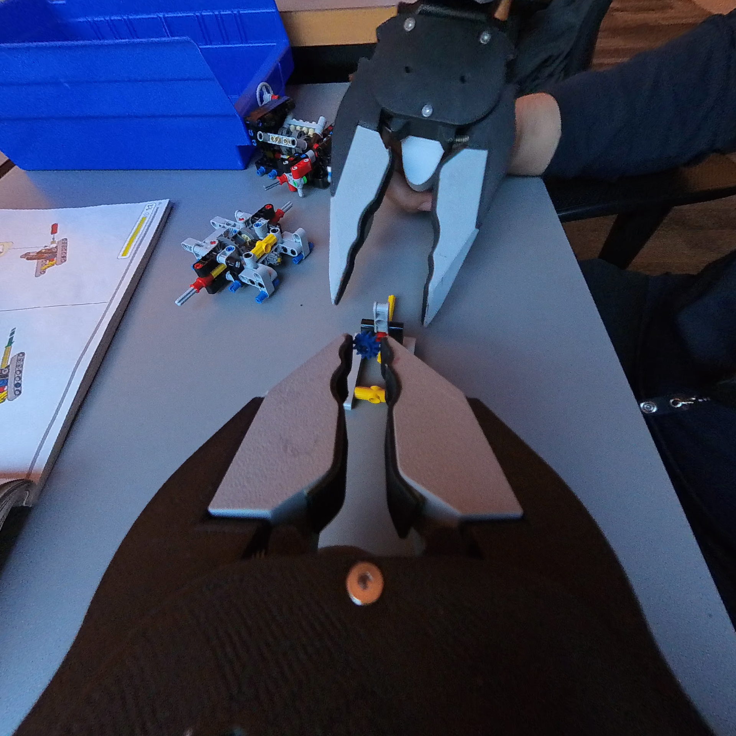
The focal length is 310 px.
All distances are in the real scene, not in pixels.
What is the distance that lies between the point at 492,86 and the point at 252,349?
20.3 centimetres

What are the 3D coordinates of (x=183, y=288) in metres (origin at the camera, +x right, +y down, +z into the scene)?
(-0.145, -0.062, 0.243)

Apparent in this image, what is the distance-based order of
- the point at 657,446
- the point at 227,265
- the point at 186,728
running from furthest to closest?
the point at 657,446, the point at 227,265, the point at 186,728

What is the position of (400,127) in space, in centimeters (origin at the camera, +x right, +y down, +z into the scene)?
(1.8, -13.6, 17.5)

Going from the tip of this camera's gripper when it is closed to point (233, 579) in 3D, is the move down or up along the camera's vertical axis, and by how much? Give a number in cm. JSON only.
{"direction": "down", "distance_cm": 4.9}

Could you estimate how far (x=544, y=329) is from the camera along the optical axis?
206 millimetres

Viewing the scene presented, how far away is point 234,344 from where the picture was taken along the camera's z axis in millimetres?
213

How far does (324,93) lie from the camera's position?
1.366 feet

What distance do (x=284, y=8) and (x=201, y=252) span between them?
1.304ft

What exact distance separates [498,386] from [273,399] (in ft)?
0.464

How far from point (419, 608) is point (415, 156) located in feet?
0.753

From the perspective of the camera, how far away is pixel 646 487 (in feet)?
0.505

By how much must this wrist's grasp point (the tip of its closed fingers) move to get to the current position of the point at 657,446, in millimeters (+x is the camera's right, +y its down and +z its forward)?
(238, 79, 102)

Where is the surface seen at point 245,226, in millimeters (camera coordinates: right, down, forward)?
(-98, -113, 247)

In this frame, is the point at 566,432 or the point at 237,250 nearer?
the point at 566,432

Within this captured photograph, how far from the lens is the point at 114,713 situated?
0.125 feet

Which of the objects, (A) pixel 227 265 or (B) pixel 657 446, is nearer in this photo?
(A) pixel 227 265

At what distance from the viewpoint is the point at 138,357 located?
0.211 meters

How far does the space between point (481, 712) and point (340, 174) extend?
21.6 centimetres

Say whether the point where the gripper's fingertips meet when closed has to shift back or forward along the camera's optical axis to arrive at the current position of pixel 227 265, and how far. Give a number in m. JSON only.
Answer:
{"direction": "forward", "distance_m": 0.070}

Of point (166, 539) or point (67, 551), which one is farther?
point (67, 551)

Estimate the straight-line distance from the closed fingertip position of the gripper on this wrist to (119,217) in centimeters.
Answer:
29.5

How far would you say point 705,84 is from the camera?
24.7cm

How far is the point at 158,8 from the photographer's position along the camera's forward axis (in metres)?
0.364

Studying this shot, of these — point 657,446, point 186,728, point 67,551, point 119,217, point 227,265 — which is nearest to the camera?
point 186,728

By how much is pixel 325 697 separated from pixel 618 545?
0.164 metres

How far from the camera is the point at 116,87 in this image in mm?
268
